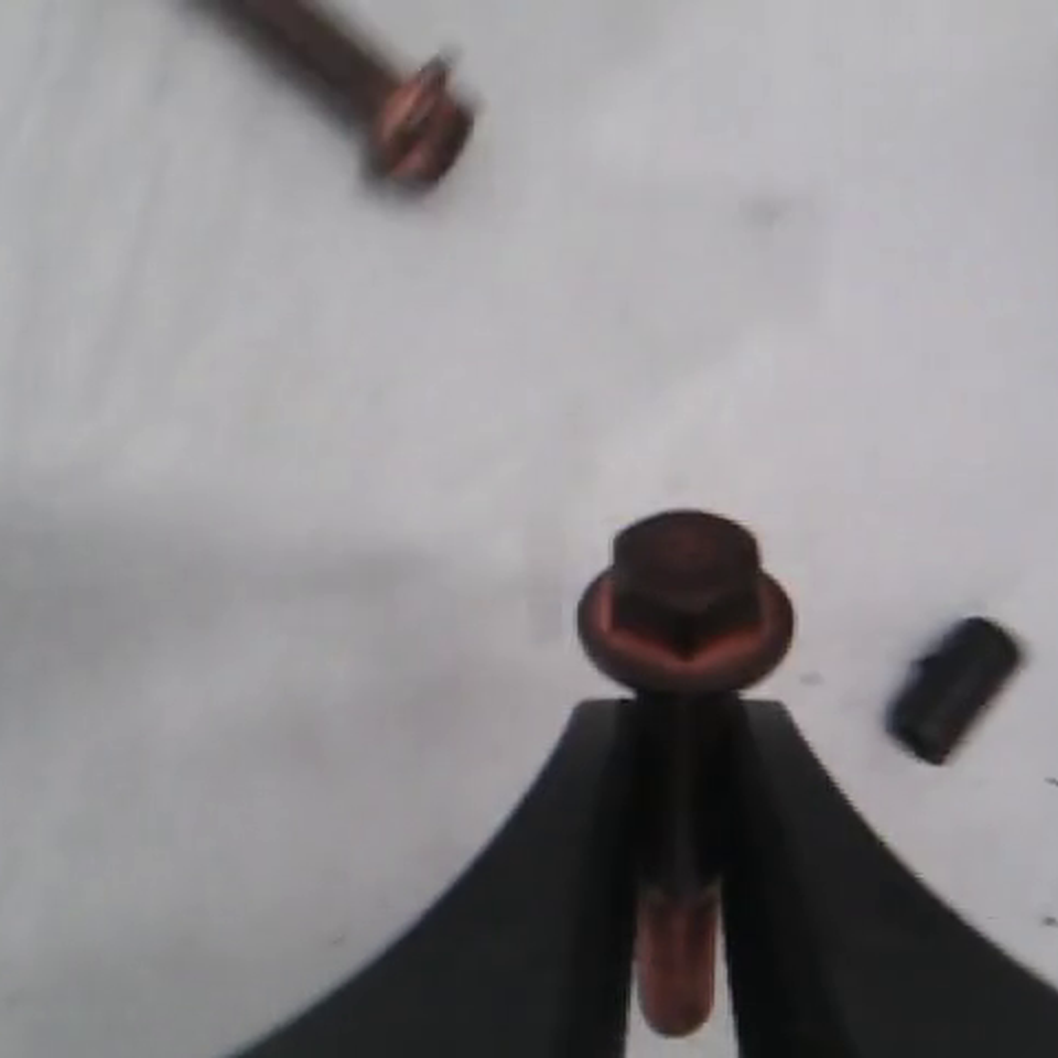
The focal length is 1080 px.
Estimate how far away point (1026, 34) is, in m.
0.221
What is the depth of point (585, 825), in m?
0.088
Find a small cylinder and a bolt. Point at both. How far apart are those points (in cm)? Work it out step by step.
Small cylinder: pixel (948, 688), depth ≈ 24.3 cm
Bolt: pixel (419, 122), depth ≈ 15.4 cm
Difference in the image plane ≈ 13.7 cm
Depth difference = 24.3 − 15.4 = 8.9 cm
Total distance = √(difference in the image plane² + depth difference²) = √(13.7² + 8.9²) = 16.3 cm
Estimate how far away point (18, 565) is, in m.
0.144
